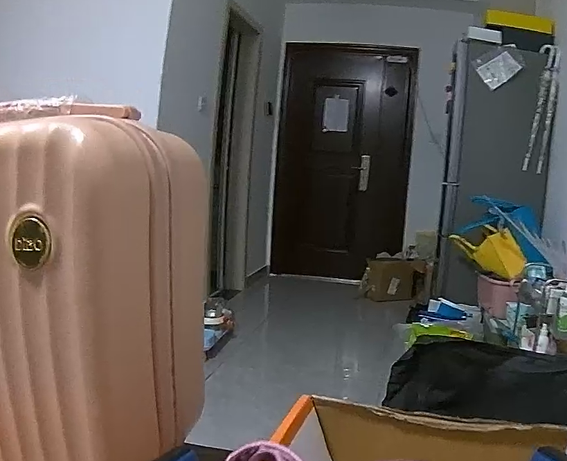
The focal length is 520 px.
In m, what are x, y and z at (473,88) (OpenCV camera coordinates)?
(1.000, -0.806, 2.634)

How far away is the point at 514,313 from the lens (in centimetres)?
207.9

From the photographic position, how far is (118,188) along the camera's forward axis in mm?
244

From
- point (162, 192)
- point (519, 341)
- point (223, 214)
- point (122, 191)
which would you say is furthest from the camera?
point (223, 214)

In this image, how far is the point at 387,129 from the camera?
4.497 metres

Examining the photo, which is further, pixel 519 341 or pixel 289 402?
pixel 289 402

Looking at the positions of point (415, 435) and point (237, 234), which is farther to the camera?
point (237, 234)

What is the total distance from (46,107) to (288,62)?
4.541 meters

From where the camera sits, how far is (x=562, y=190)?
2306 millimetres

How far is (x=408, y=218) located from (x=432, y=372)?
143.80 inches

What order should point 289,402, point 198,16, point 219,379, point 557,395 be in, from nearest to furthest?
point 557,395 < point 289,402 < point 219,379 < point 198,16

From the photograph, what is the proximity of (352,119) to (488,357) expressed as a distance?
379.1cm

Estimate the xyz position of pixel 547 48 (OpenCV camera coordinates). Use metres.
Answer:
(1.407, -1.087, 2.516)

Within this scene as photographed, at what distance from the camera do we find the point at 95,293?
239 millimetres

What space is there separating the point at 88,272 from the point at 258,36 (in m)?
4.006

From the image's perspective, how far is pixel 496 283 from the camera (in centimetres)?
229.7

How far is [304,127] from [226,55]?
1.294 m

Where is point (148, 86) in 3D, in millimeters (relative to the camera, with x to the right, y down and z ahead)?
(-701, -751, 2538)

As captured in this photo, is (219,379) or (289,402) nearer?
(289,402)

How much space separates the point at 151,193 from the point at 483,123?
2.687 meters

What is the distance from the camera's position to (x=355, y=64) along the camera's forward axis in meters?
4.497

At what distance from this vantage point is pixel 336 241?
4.690m

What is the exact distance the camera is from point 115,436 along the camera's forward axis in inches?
9.90
